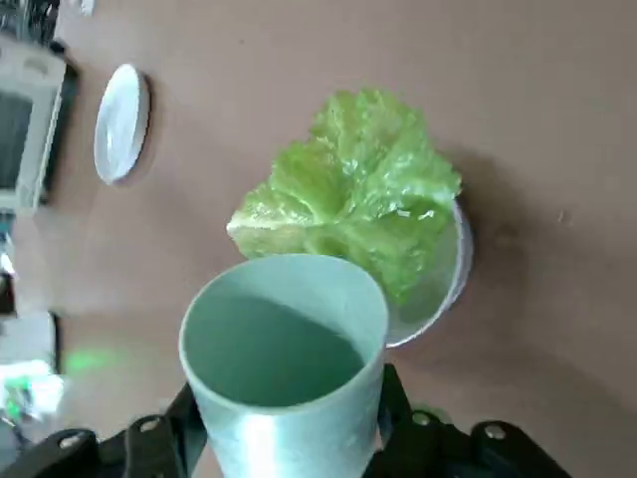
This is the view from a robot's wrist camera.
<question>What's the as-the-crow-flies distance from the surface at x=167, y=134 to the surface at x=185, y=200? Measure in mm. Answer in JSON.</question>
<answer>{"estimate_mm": 114}</answer>
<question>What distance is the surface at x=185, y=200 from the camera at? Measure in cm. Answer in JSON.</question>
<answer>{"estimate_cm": 47.5}</answer>
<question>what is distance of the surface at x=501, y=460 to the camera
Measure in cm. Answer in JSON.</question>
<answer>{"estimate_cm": 8.6}</answer>
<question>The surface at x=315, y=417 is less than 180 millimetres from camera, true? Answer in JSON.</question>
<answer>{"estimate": true}</answer>
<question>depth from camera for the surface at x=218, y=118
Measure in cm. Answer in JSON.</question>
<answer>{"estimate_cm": 44.2}</answer>
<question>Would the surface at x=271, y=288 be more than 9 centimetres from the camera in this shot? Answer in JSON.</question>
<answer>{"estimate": true}</answer>
